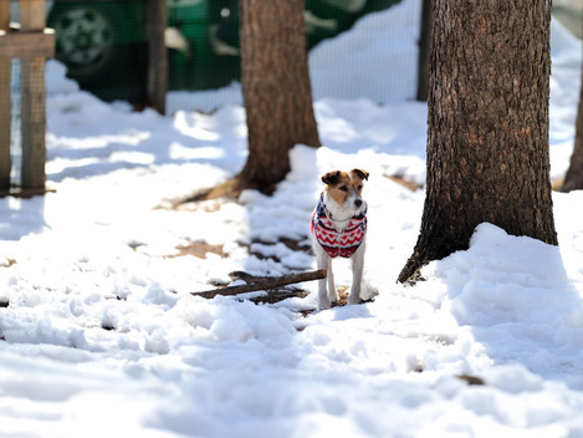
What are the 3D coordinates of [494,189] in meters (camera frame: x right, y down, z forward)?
(1.17, -0.17, 12.05)

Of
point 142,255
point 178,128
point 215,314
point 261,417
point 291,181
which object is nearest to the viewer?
point 261,417

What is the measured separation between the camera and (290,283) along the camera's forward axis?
1247cm

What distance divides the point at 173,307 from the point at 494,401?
2.93 meters

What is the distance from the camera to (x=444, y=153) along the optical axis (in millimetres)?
12191

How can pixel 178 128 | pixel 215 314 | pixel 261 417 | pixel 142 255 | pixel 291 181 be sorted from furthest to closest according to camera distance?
1. pixel 178 128
2. pixel 291 181
3. pixel 142 255
4. pixel 215 314
5. pixel 261 417

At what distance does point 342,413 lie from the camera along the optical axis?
8720mm

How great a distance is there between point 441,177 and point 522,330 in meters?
2.06

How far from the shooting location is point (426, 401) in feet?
29.1

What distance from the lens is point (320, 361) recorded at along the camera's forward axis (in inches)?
388

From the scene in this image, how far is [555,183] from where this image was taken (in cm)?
1896

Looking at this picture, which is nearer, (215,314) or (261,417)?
(261,417)

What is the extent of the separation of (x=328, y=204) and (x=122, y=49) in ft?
42.9

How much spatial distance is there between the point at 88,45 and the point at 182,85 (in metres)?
1.45

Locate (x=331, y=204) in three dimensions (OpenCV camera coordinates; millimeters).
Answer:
(238, -86, 12561)

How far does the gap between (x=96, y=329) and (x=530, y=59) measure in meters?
3.00

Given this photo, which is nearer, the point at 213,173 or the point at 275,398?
the point at 275,398

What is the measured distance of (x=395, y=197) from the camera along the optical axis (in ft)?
59.2

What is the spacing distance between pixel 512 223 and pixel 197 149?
35.3ft

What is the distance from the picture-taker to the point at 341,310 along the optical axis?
1145 cm

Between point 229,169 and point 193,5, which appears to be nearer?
point 229,169

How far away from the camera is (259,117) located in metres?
18.9

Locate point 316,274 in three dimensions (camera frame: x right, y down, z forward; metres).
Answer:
(0.15, 0.32, 12.31)
